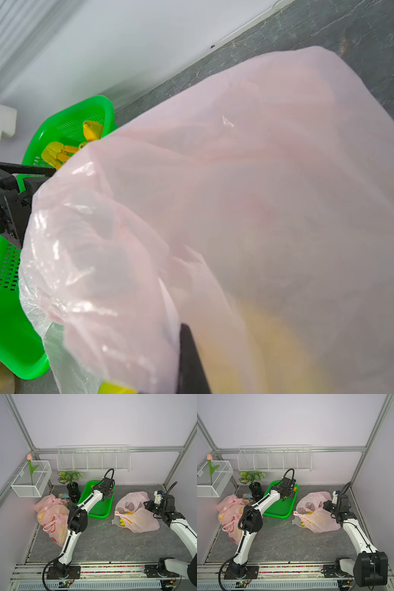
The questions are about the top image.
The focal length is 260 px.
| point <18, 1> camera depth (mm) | 356 |
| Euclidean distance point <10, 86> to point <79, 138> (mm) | 181 |
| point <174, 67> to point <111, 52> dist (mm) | 111 |
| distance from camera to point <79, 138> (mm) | 473 |
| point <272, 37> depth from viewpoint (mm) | 365 |
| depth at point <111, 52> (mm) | 433 |
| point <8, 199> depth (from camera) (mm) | 225 |
